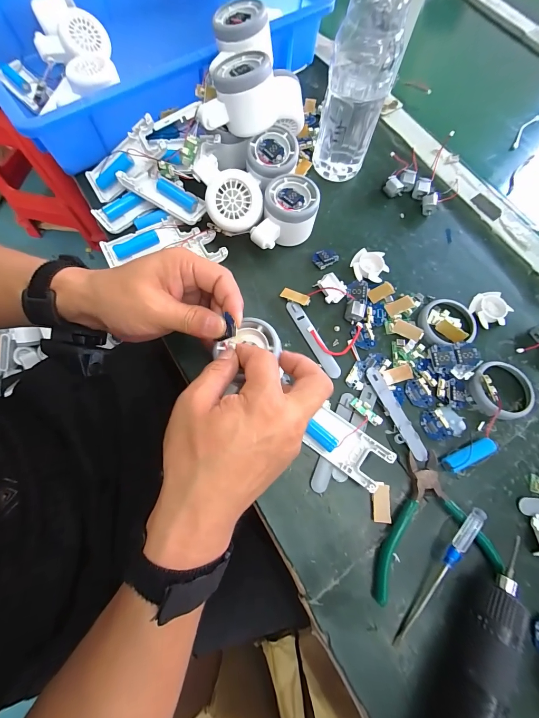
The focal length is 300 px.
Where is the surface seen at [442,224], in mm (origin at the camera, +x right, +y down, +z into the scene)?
(215, -169, 375)

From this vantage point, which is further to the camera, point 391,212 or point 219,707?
point 219,707

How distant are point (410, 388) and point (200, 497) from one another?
0.752 ft

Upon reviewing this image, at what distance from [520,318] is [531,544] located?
0.223 m

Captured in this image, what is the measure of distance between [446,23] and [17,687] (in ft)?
3.630

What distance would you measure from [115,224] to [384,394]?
0.351 m

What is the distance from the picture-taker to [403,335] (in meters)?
0.326

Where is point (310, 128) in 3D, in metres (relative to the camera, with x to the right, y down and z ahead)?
(0.056, -0.320, 0.408)

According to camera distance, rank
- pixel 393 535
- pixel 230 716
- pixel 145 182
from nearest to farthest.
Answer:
pixel 393 535
pixel 145 182
pixel 230 716

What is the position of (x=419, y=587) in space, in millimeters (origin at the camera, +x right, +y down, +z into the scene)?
(125, 190, 263)

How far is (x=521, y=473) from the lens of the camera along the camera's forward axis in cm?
29.3

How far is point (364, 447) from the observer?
0.280 metres

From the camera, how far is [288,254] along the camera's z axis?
0.352 metres

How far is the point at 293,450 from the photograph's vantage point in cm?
21.8

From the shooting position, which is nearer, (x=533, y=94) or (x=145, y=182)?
(x=145, y=182)

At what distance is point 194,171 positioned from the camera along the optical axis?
1.012 feet

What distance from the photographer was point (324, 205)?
374 mm

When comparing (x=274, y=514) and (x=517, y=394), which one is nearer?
(x=274, y=514)

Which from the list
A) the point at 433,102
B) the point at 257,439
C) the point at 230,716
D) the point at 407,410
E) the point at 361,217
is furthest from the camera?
the point at 433,102

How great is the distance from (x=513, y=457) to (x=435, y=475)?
0.085m

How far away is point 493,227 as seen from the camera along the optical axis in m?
0.372

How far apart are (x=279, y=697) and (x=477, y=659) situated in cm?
48.0

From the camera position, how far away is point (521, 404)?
12.16 inches
